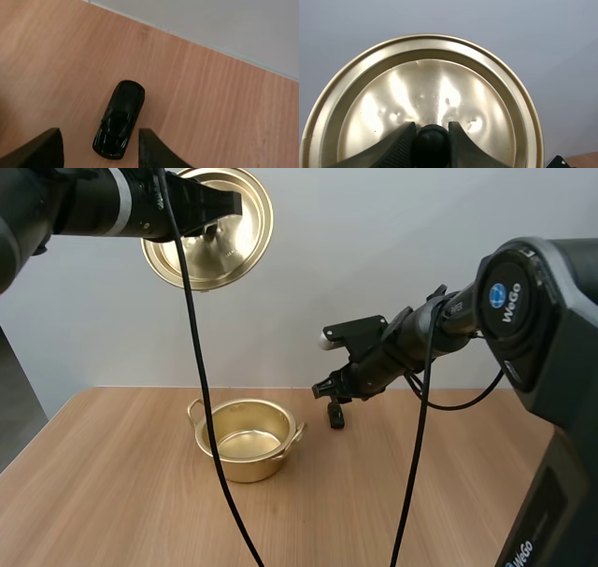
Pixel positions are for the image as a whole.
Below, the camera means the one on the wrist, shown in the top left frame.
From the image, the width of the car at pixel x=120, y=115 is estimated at 2.7 cm.
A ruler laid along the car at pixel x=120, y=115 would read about 6.7 cm.
